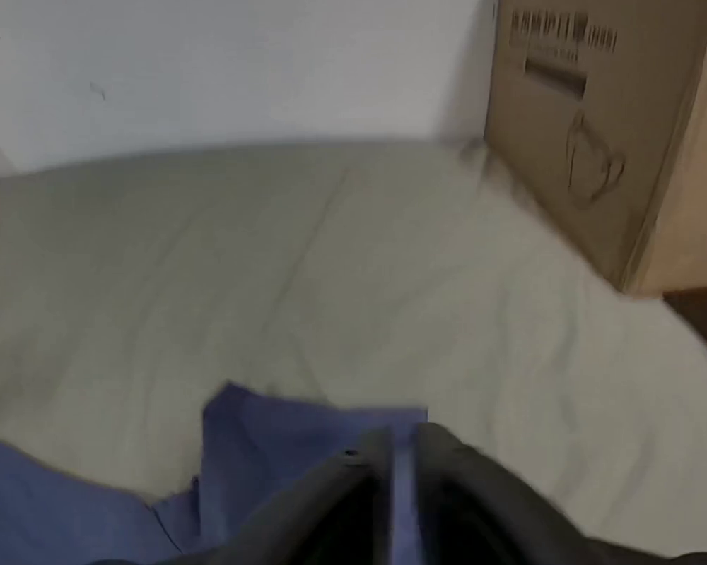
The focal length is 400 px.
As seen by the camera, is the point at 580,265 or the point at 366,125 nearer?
the point at 580,265

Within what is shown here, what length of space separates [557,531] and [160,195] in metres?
0.70

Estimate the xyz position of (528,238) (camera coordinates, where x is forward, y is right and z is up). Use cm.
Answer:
(49.7, 23.2, 5.8)

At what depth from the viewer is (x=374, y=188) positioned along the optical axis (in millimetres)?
623

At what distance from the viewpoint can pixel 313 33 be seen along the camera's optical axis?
728 millimetres

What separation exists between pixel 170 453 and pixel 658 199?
497mm

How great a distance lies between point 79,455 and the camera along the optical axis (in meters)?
0.26

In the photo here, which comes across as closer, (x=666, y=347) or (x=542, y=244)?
(x=666, y=347)

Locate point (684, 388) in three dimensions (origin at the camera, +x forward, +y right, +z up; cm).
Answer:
(28.2, 30.4, -10.7)

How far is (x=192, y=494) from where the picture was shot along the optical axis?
0.24 meters

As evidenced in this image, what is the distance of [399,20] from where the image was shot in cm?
71.4

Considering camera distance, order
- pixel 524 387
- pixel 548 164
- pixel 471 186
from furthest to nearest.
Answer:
pixel 471 186 > pixel 548 164 > pixel 524 387

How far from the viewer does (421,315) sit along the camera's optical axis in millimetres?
386

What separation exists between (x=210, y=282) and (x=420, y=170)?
426 millimetres

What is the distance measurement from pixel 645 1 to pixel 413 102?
1.932 feet

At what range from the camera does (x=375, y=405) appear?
30.4 cm

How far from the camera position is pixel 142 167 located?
75.1 cm

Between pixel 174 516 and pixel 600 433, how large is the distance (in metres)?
0.32

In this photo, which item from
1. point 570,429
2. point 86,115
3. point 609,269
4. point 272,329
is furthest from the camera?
point 86,115

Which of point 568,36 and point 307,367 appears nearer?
point 307,367

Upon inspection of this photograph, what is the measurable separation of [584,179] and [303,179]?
0.44 meters

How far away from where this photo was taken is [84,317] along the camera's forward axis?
1.269ft

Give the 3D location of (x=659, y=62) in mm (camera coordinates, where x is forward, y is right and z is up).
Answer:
(281, 303, 221)
